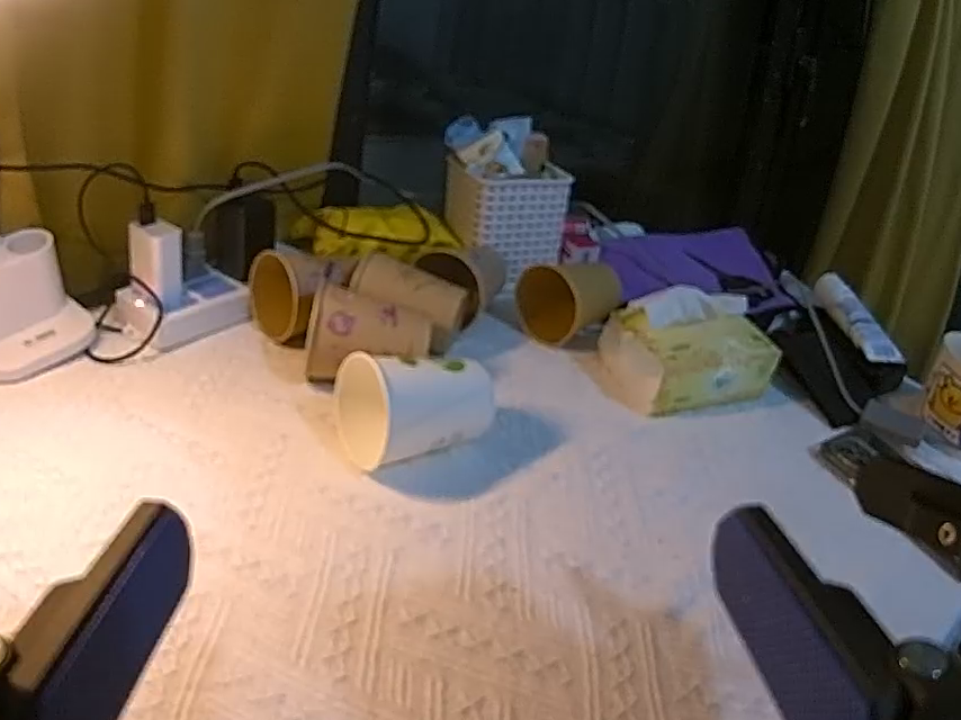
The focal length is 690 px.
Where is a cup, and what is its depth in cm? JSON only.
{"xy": [397, 404], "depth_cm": 38.3}
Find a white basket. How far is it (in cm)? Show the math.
Location: (517, 216)
Endpoints: (446, 218), (563, 228)
Size in pixels = √((563 - 446)² + (228 - 218)²) = 117 px
Real size ≈ 11.3 cm
Depth = focal length · real size / size in pixels = 690 · 11.3 / 117 = 66.6 cm
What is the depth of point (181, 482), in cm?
37.8
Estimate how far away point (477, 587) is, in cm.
34.0
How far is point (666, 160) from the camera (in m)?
1.123
